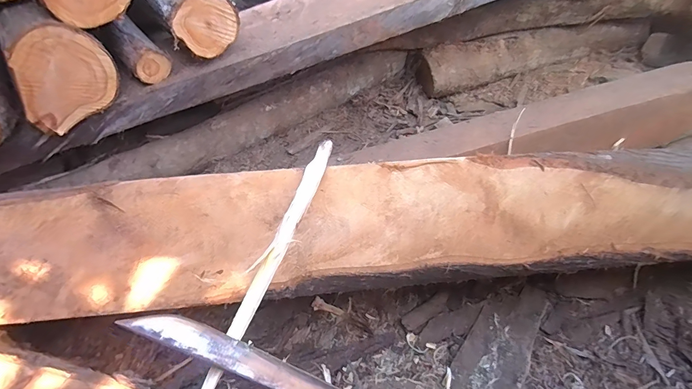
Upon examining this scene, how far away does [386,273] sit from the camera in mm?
798

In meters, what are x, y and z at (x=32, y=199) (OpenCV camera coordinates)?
(-0.672, 0.010, 0.788)

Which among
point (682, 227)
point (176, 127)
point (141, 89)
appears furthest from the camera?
point (176, 127)

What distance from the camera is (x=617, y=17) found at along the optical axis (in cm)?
156.9

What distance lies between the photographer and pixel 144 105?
108.3 cm

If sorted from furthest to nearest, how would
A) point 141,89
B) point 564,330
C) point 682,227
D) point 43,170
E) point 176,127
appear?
point 176,127
point 43,170
point 141,89
point 564,330
point 682,227

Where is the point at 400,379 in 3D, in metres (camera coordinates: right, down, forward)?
(0.129, 0.443, 0.881)

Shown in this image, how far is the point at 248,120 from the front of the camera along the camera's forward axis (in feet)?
4.58

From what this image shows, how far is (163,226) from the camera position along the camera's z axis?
785 mm

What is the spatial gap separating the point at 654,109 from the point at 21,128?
192.5cm

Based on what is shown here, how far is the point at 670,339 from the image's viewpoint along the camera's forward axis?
87.5cm

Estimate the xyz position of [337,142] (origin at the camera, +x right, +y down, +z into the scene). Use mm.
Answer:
(-33, -206, 1464)

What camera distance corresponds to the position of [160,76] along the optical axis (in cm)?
109.0

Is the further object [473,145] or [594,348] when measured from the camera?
[473,145]

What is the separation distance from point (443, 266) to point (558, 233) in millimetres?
265

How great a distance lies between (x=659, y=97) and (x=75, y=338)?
6.390 feet

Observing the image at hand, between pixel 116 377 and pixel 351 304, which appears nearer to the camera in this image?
pixel 116 377

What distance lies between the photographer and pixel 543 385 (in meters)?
0.83

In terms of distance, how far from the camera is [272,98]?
1447mm

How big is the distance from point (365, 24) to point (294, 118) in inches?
18.76

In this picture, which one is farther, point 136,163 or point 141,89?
point 136,163

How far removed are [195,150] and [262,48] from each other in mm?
456

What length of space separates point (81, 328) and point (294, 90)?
1075 mm
